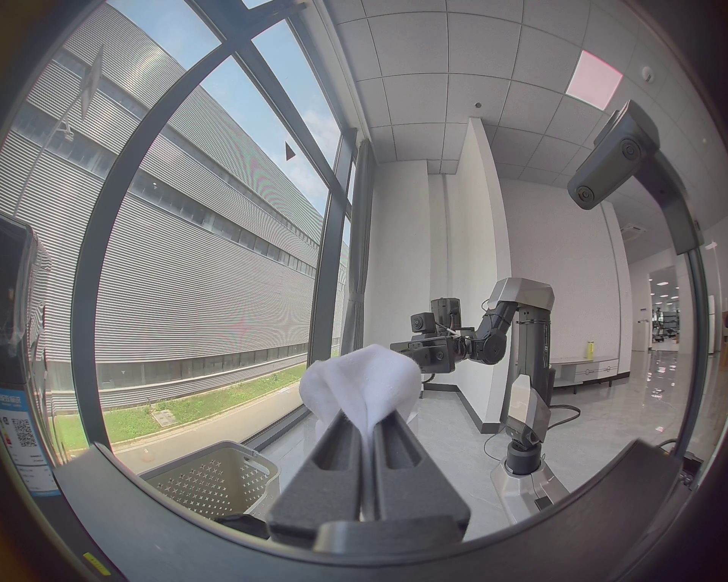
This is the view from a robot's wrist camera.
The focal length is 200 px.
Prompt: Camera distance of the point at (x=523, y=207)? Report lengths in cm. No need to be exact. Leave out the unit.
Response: 206

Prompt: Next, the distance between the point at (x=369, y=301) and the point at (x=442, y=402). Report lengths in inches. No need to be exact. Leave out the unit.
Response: 48

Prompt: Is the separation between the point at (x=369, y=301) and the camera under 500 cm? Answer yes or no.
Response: yes

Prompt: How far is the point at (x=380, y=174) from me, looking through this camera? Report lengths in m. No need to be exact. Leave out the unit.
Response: 2.20

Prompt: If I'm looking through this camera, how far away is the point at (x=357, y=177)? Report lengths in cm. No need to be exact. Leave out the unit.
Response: 179

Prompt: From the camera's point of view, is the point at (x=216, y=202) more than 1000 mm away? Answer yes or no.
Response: no

